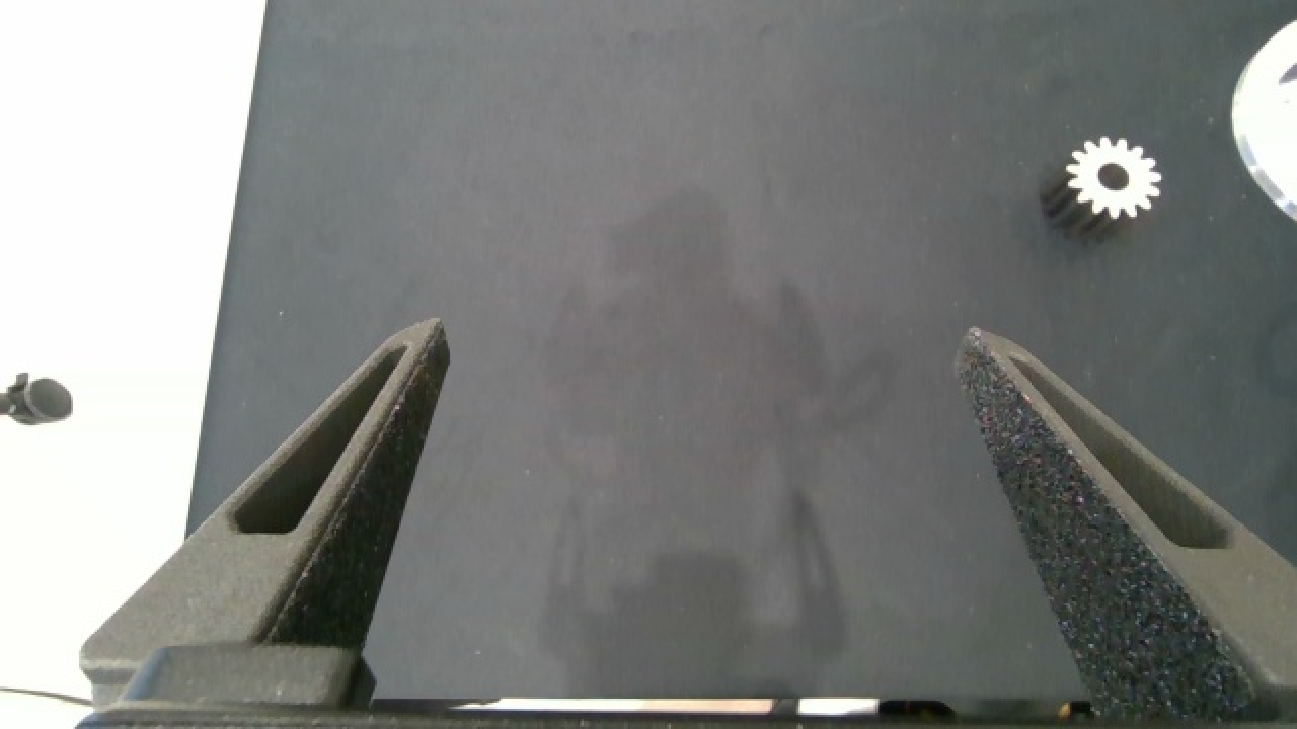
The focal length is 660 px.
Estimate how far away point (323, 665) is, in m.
0.061
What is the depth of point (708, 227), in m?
0.344
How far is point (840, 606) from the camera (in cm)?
29.7
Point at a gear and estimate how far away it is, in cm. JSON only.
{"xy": [1105, 189], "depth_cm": 30.9}
